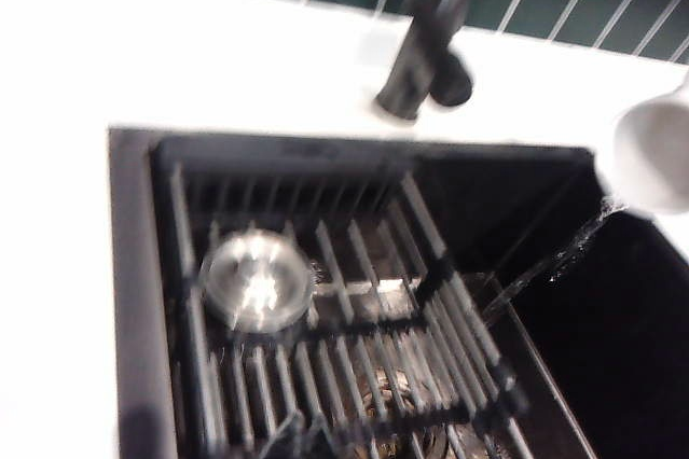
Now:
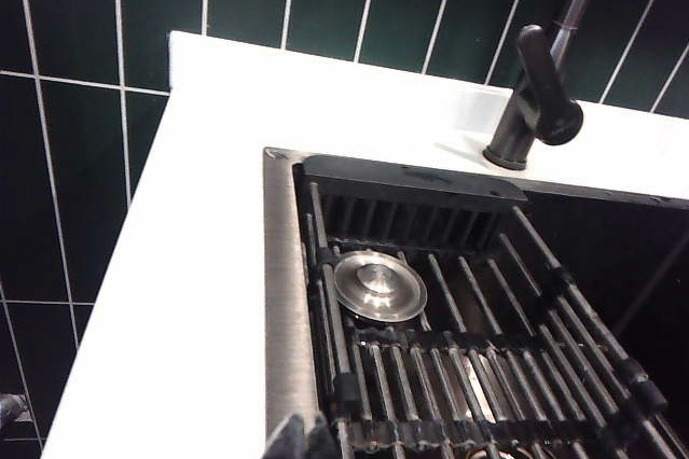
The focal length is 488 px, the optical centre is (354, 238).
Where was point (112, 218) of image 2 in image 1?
out of view
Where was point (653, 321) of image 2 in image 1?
[533, 257]
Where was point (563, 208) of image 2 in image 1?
[454, 165]
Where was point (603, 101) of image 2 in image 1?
[502, 31]
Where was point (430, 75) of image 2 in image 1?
[314, 2]
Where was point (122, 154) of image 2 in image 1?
out of view
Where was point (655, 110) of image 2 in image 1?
[554, 38]
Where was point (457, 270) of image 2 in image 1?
[347, 242]
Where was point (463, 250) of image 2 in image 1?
[354, 213]
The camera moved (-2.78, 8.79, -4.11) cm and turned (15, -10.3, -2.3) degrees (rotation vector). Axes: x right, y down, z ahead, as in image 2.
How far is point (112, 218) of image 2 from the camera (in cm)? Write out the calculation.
Same point in image 1: out of view, so can't triangulate
Estimated depth: about 57.4 cm
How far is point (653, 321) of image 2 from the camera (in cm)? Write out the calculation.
Same point in image 1: (533, 257)
Lens distortion: small
With the camera's turn undone = (533, 257) rotated by (-15, 10.3, 2.3) degrees = (650, 408)
Parallax in y = 408 - 321 = 87 px
Pixels from centre = 408 - 238 = 170 px
Depth = (focal length * move down - pixels from centre * move ahead) / parallax = (488 * 8.79 - 170 * (-4.11)) / 87 = (4289.52 - (-698.7)) / 87 = 4988.22 / 87 = 57.3 cm
